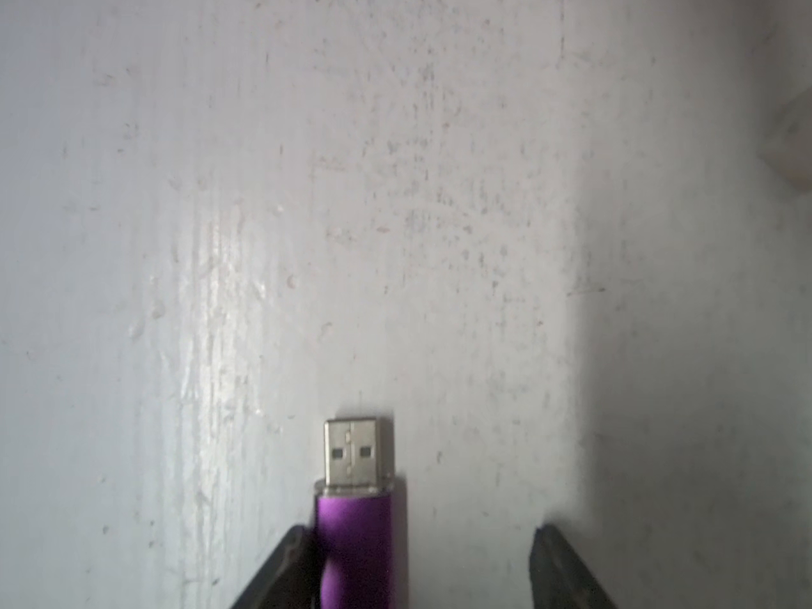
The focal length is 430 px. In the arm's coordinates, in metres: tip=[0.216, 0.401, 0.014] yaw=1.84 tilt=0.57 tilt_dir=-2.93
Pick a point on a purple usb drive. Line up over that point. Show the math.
Purple usb drive: at (353, 574)
Where the gripper would land: (426, 541)
Offset right in the image ≈ -0.016 m
Offset up in the image ≈ -0.004 m
Image right, in the arm's axes = (cos(yaw), sin(yaw)) = (cos(1.84), sin(1.84)) = (-0.266, 0.964)
Image up, in the arm's axes = (-sin(yaw), cos(yaw)) = (-0.964, -0.266)
Move = offset right × image right + offset up × image up = -0.016 × (-0.266, 0.964) + (-0.004) × (-0.964, -0.266) = (0.008, -0.014) m
Target = tip + move = (0.216, 0.401) + (0.008, -0.014) = (0.224, 0.387) m
Distance to move = √(0.008² + (-0.014)²) = 0.016 m
Already lined up (within 0.02 m)? 0.016 < 0.02, so yes
